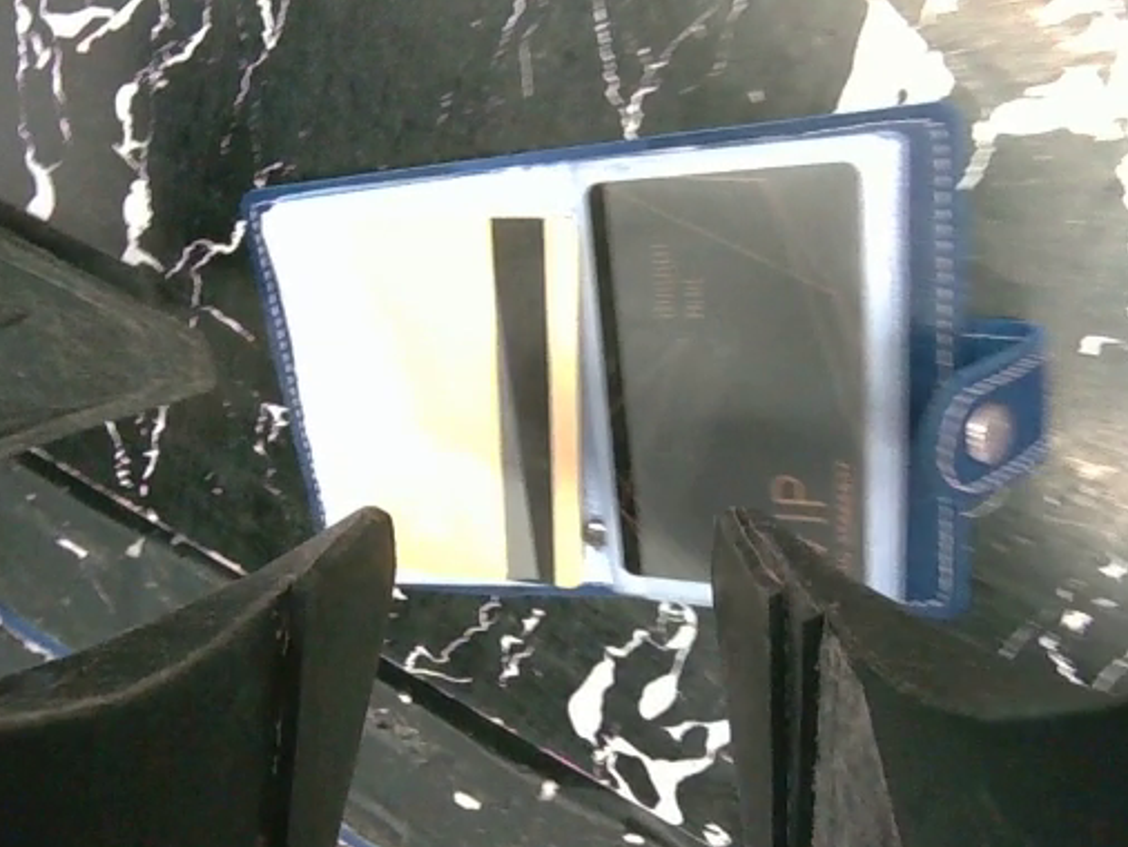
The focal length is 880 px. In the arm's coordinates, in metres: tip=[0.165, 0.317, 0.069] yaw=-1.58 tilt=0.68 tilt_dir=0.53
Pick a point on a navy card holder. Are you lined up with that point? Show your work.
Navy card holder: pixel (560, 355)
Going straight down, the gripper lands at: (631, 449)
Gap right in the picture ≈ -0.017 m
Gap up in the picture ≈ 0.019 m
Picture right, in the arm's axes = (cos(yaw), sin(yaw)) = (cos(-1.58), sin(-1.58)) = (-0.009, -1.000)
Picture up, in the arm's axes = (-sin(yaw), cos(yaw)) = (1.000, -0.009)
Move = gap right × picture right + gap up × picture up = -0.017 × (-0.009, -1.000) + 0.019 × (1.000, -0.009) = (0.019, 0.017) m
Goal = tip + move = (0.165, 0.317) + (0.019, 0.017) = (0.184, 0.334) m
Length of the move = √(0.019² + 0.017²) = 0.025 m
Lined up (within 0.02 m)? 0.025 ≥ 0.02, so no
